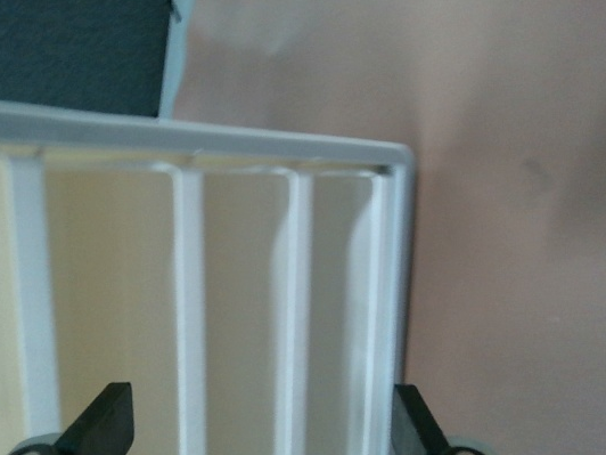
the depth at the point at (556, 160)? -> around 22.7 cm
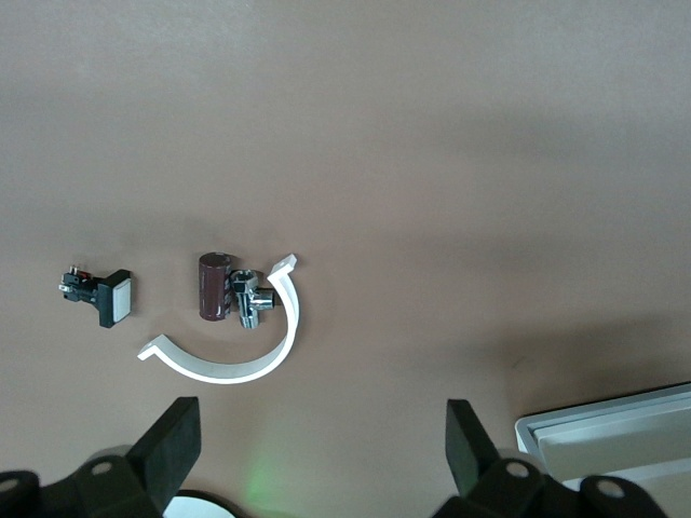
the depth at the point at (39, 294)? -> around 42.4 cm
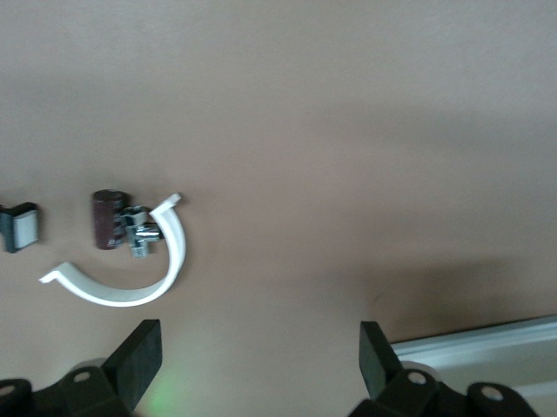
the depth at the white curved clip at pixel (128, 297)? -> around 41.0 cm
